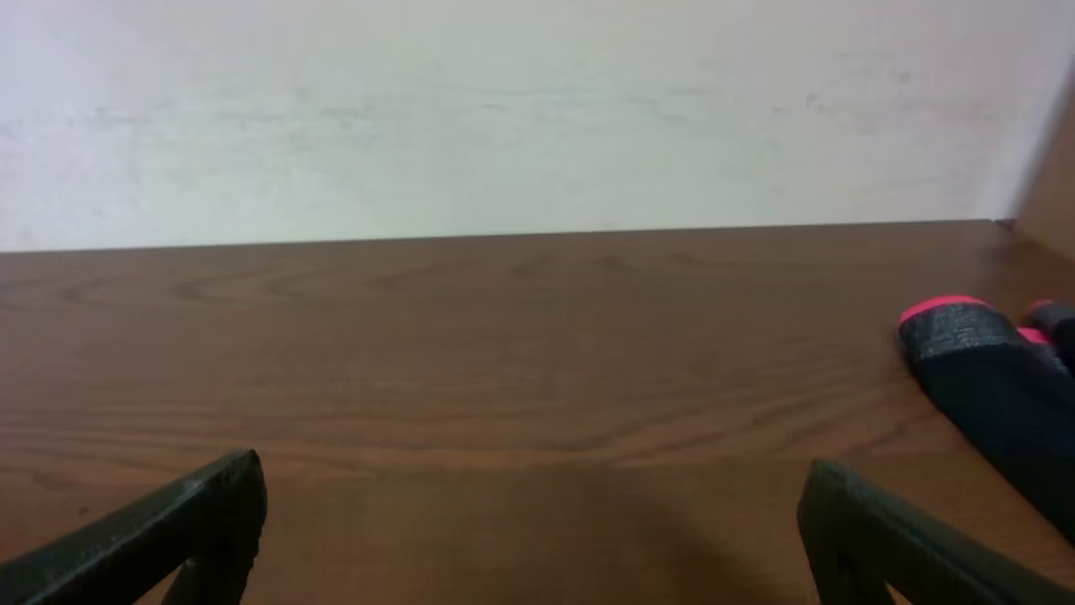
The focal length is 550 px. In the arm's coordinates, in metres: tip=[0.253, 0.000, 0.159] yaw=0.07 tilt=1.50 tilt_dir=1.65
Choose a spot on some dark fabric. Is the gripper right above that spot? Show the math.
Dark fabric: pixel (1001, 394)
Going straight down, the gripper lands: below the image
Gap right in the image ≈ 0.278 m
Gap up in the image ≈ 0.201 m
Image right, in the arm's axes = (cos(yaw), sin(yaw)) = (cos(0.07), sin(0.07)) = (0.998, 0.070)
Image up, in the arm's axes = (-sin(yaw), cos(yaw)) = (-0.070, 0.998)
Move = gap right * image right + gap up * image up = 0.278 * (0.998, 0.070) + 0.201 * (-0.070, 0.998) = (0.263, 0.220) m
Target = tip + move = (0.253, 0.000) + (0.263, 0.220) = (0.516, 0.220) m
Length of the move = sqrt(0.263^2 + 0.220^2) = 0.343 m
Lined up (within 0.02 m)? 0.343 >= 0.02, so no
